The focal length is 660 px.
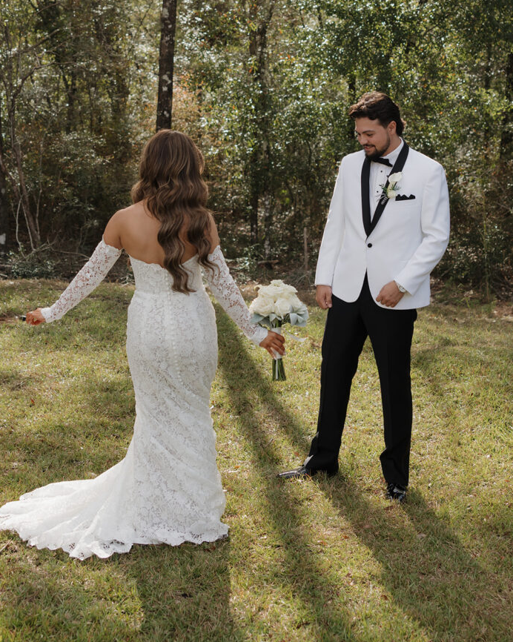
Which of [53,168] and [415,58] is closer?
[415,58]

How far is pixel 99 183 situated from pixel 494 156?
8377 millimetres

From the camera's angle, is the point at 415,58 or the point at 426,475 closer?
the point at 426,475

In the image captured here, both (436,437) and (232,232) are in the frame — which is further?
(232,232)

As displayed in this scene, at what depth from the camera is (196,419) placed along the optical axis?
12.3 ft

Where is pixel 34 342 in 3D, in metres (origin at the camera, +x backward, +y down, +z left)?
(-7.63, 0.25, 2.56)

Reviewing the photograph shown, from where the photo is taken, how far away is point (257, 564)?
3.65 m

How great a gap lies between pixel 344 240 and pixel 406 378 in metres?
0.98

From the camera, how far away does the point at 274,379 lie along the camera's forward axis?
4.35 m

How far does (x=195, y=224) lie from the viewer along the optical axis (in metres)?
3.37

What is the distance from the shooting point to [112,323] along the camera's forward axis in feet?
27.4

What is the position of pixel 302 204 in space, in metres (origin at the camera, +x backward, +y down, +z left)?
(-14.49, -2.59, -1.03)

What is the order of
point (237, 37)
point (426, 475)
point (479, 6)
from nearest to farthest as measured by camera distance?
point (426, 475) → point (479, 6) → point (237, 37)

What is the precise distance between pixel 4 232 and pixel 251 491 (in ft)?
31.3

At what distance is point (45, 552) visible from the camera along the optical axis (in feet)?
12.2

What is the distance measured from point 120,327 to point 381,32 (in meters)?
7.00

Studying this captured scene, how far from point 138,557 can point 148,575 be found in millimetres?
180

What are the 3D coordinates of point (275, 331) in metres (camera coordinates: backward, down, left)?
(-3.91, 0.06, -0.11)

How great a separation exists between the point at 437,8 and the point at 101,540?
35.6 ft

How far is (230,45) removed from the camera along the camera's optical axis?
579 inches

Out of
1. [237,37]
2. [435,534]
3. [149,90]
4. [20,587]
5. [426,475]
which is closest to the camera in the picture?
[20,587]

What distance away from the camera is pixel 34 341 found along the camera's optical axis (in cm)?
768

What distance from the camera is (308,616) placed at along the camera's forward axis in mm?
3242
